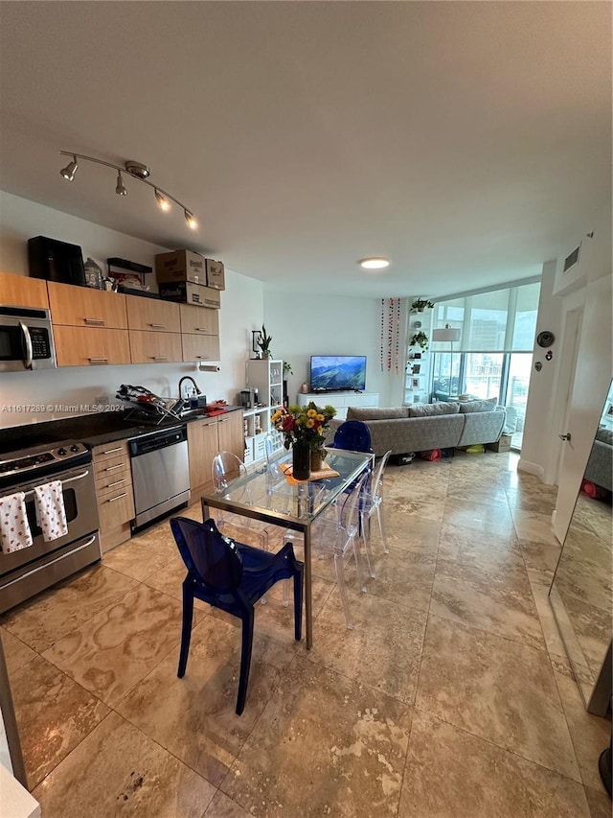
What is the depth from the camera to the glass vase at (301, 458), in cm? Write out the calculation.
Edge pixels: (301, 440), (301, 481)
True size parallel to the image plane ≈ 26.9 cm
Apparent size = 481 - 440 = 41 px
Focal length ≈ 320 px
Distance from the camera = focal length * true size / apparent size = 320 * 26.9 / 41 = 210.0 cm
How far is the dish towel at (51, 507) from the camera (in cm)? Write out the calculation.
Edge pixels: (47, 483), (54, 540)
True size parallel to the image plane ≈ 36.7 cm
Apparent size = sqrt((54 - 47)^2 + (540 - 483)^2) = 57 px
Distance from the camera = focal length * true size / apparent size = 320 * 36.7 / 57 = 206.0 cm
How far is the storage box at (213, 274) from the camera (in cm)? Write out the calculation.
Edge pixels: (214, 259), (216, 289)
True size parallel to the image plane ≈ 34.1 cm
Apparent size = sqrt((216 - 214)^2 + (289 - 259)^2) = 30 px
Distance from the camera = focal length * true size / apparent size = 320 * 34.1 / 30 = 363.7 cm
